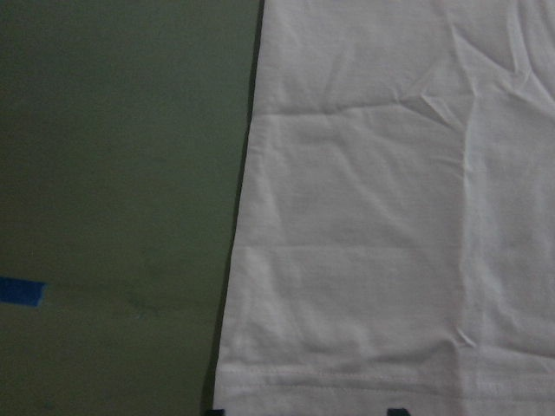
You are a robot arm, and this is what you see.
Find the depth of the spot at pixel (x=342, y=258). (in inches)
It's about 7.2 inches away.
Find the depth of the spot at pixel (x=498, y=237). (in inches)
It's about 7.5 inches away.
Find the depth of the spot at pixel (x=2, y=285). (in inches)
It's about 6.5 inches away.
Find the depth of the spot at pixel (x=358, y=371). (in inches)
It's about 7.0 inches away.
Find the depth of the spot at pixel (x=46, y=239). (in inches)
It's about 6.6 inches away.
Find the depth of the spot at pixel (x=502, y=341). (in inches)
It's about 7.3 inches away.
